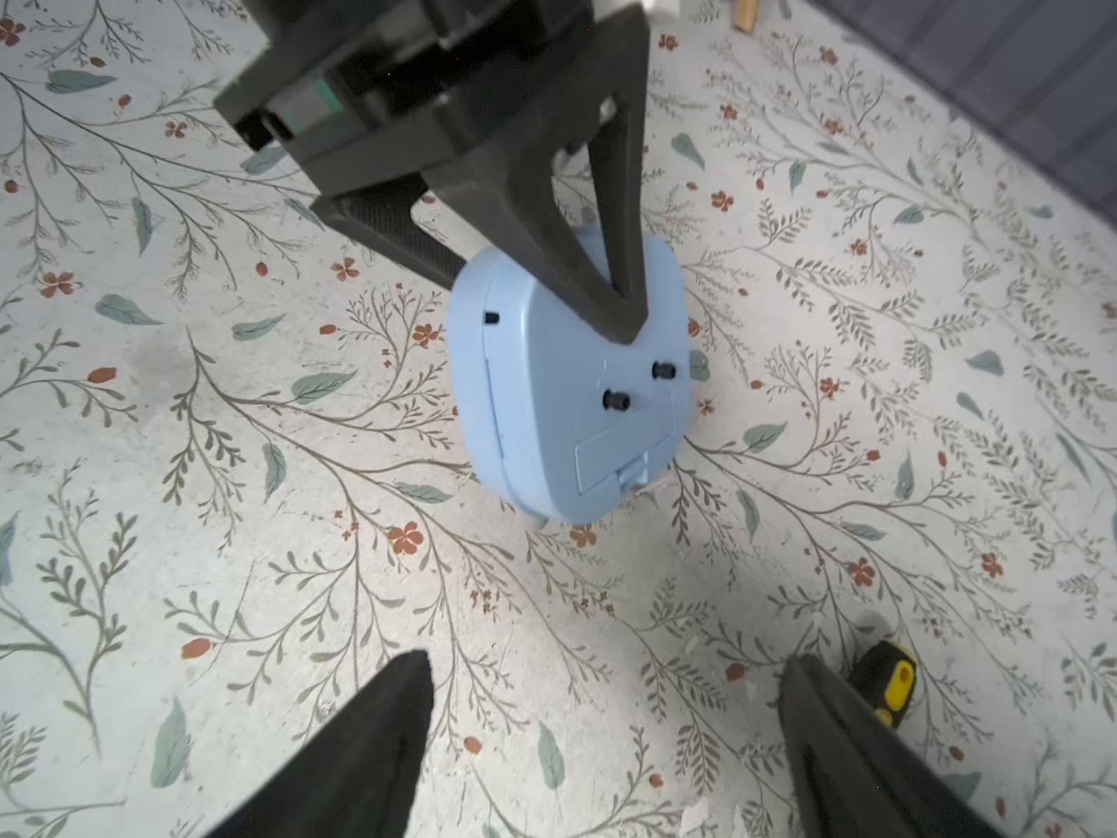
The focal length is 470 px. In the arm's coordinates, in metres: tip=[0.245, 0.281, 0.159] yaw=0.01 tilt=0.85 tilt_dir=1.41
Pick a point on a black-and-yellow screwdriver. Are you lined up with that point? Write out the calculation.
Black-and-yellow screwdriver: at (885, 679)
Where the gripper would land if lowered straight down: (555, 635)
Error right in the image ≈ 0.167 m
Error up in the image ≈ -0.019 m
Image right, in the arm's axes = (cos(yaw), sin(yaw)) = (cos(0.01), sin(0.01)) = (1.000, 0.010)
Image up, in the arm's axes = (-sin(yaw), cos(yaw)) = (-0.010, 1.000)
Move = error right × image right + error up × image up = 0.167 × (1.000, 0.010) + (-0.019) × (-0.010, 1.000) = (0.167, -0.017) m
Target = tip + move = (0.245, 0.281) + (0.167, -0.017) = (0.412, 0.264) m
Length of the move = √(0.167² + (-0.017)²) = 0.168 m
Lined up (within 0.02 m)? 0.168 ≥ 0.02, so no
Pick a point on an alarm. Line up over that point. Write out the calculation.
Alarm: at (566, 392)
Where the gripper would land if lowered straight down: (555, 635)
Error right in the image ≈ -0.010 m (as if seen from straight overhead; perspective puts the point's pixel right of the landing spot)
Error up in the image ≈ 0.068 m
Image right, in the arm's axes = (cos(yaw), sin(yaw)) = (cos(0.01), sin(0.01)) = (1.000, 0.010)
Image up, in the arm's axes = (-sin(yaw), cos(yaw)) = (-0.010, 1.000)
Move = error right × image right + error up × image up = -0.010 × (1.000, 0.010) + 0.068 × (-0.010, 1.000) = (-0.011, 0.068) m
Target = tip + move = (0.245, 0.281) + (-0.011, 0.068) = (0.234, 0.349) m
Length of the move = √((-0.011)² + 0.068²) = 0.069 m
Lined up already (within 0.02 m)? 0.069 ≥ 0.02, so no
